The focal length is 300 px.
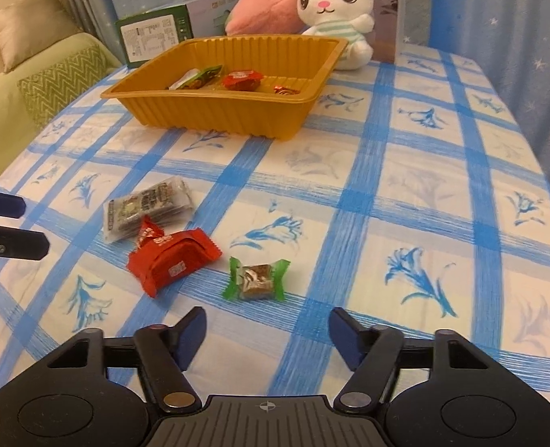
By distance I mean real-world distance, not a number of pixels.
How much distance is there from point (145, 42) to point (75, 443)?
0.671 meters

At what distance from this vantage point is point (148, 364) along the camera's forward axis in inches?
2.65

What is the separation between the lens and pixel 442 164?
0.888 feet

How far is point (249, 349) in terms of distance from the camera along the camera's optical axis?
0.178 m

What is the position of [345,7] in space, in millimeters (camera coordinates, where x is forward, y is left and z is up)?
(343, -102, 312)

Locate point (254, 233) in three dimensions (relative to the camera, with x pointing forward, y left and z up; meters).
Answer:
(0.239, 0.016, -0.008)

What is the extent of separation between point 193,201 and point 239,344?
0.142m

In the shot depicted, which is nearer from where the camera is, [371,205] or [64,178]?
[371,205]

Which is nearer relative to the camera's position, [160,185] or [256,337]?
[256,337]

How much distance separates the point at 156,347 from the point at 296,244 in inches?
6.29

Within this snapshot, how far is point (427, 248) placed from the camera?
0.212 meters

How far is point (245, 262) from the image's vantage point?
222mm

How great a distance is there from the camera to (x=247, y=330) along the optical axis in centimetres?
18.7

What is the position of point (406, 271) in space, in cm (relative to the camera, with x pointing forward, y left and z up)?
(20.2, -9.6, -3.4)

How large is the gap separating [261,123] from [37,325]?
29.2 centimetres

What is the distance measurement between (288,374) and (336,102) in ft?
1.035

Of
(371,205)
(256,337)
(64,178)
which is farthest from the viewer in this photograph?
(64,178)

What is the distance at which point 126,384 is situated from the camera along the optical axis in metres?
0.149

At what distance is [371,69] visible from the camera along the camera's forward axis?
422 millimetres

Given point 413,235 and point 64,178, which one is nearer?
point 413,235

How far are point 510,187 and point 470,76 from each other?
318 millimetres

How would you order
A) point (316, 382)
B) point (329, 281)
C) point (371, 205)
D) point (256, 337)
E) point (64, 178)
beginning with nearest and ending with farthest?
1. point (316, 382)
2. point (256, 337)
3. point (329, 281)
4. point (371, 205)
5. point (64, 178)

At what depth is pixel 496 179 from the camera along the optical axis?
9.89 inches
